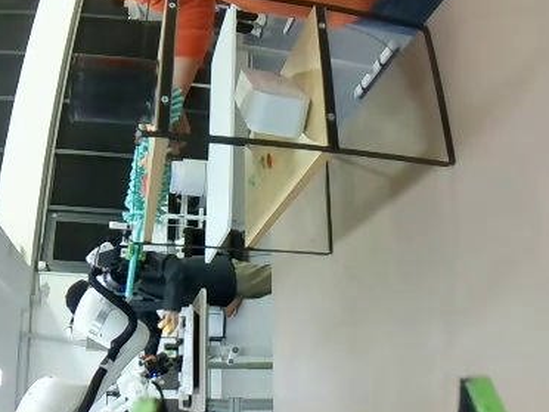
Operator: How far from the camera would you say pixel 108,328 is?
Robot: 113.3cm
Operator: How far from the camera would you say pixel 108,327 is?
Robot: 113.2cm
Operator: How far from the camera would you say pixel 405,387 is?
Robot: 64.8cm
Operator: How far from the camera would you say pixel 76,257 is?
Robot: 523.2cm
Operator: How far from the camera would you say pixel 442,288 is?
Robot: 59.5cm
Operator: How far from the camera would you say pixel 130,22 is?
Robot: 545.7cm
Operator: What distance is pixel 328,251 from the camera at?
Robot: 96.0cm
